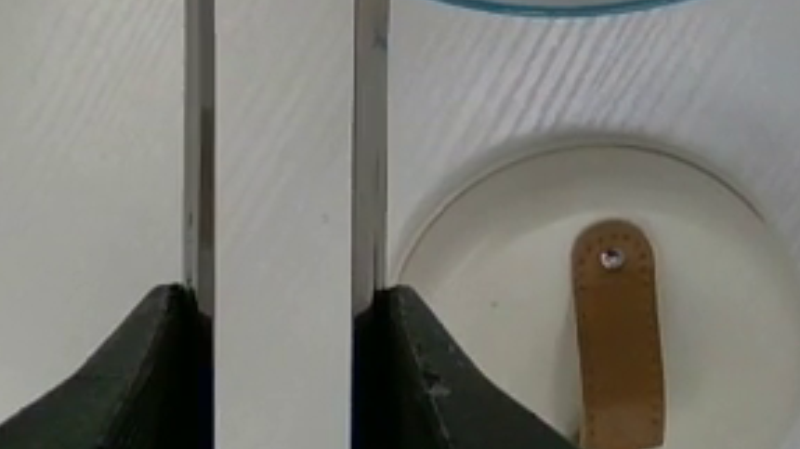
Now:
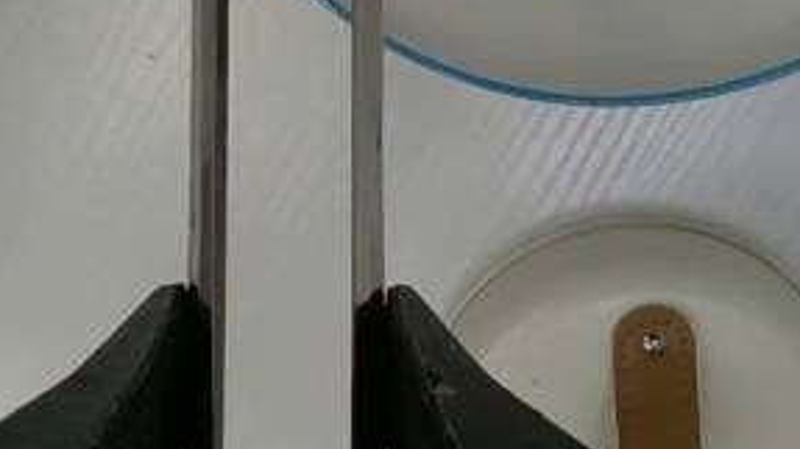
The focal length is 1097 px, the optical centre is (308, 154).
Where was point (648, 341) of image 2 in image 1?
[606, 258]
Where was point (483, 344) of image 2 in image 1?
[444, 270]
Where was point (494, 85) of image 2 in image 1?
out of view
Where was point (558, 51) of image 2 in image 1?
out of view
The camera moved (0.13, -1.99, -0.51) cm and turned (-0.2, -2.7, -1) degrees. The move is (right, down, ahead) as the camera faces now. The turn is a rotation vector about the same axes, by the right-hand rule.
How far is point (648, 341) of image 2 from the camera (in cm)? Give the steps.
Same point in image 1: (606, 258)
Lens distortion: small
Without the rotation = (606, 258) rotated by (0.2, 2.7, 1) degrees = (660, 261)
Parallax in y = 261 − 341 = -80 px
Pixels from centre = 261 − 154 = 107 px
Depth = (focal length × move down − pixels from centre × move ahead) ÷ parallax = (1097 × (-1.99) − 107 × (-0.51)) ÷ (-80) = (-2183.03 − (-54.57)) ÷ (-80) = -2128.46 ÷ (-80) = 26.6 cm
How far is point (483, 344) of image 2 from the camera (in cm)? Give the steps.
Same point in image 1: (444, 270)
Lens distortion: small
Without the rotation = (444, 270) rotated by (0.2, 2.7, 1) degrees = (495, 270)
Parallax in y = 270 − 344 = -74 px
Pixels from centre = 270 − 154 = 116 px
Depth = (focal length × move down − pixels from centre × move ahead) ÷ parallax = (1097 × (-1.99) − 116 × (-0.51)) ÷ (-74) = (-2183.03 − (-59.16)) ÷ (-74) = -2123.87 ÷ (-74) = 28.7 cm
